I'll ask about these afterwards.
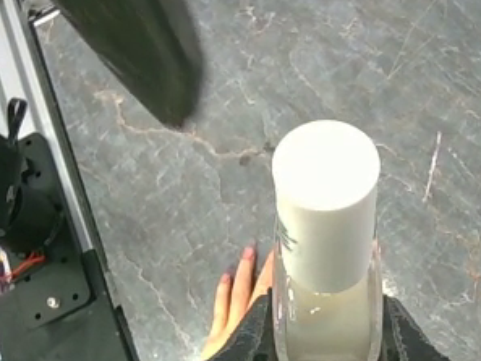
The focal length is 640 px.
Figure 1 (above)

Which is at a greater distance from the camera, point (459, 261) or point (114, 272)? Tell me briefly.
That's point (114, 272).
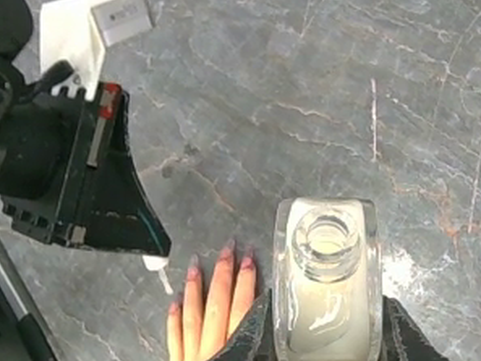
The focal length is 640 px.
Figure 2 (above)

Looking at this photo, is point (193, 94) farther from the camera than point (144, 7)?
yes
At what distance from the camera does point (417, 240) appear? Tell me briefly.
Roughly 43.7 centimeters from the viewpoint.
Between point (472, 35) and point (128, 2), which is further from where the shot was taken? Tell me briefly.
Point (472, 35) is the farther one.
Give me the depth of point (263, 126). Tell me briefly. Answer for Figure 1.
62.4 centimeters.
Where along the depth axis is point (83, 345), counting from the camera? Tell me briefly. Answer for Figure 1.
About 59.9 centimeters.
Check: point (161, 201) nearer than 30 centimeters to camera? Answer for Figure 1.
no
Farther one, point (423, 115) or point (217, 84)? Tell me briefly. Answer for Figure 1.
Point (217, 84) sits farther back.
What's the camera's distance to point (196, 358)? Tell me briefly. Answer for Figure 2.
About 44.7 centimeters from the camera.
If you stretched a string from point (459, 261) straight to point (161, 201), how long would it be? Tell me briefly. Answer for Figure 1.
28.8 centimeters
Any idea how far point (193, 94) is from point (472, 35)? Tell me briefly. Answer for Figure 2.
I get 23.5 centimeters.
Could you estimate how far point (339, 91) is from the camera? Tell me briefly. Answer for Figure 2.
Its depth is about 49.9 centimeters.
